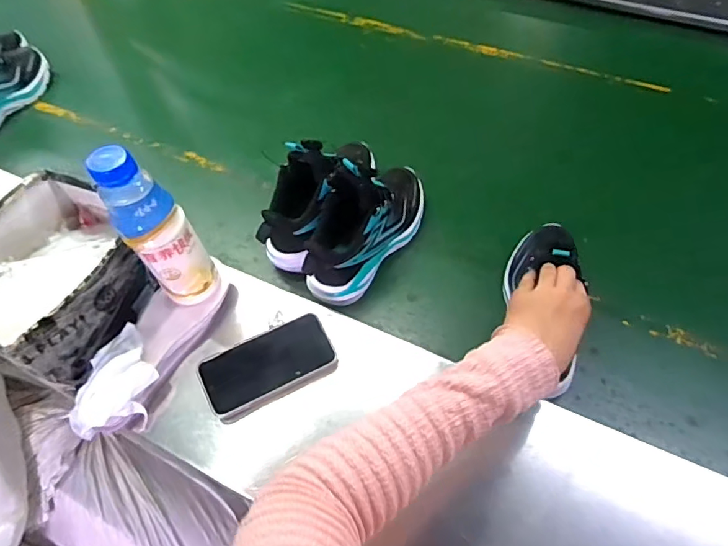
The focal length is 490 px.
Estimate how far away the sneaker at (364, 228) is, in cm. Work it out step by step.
Opposite edges: (393, 167), (347, 306)
Actual span parallel to the image plane ≈ 19.0 cm
Apparent span = √((393 − 347)² + (306 − 167)²) = 146 px
Distance = focal length × actual span / apparent span = 490 × 19.0 / 146 = 63.8 cm
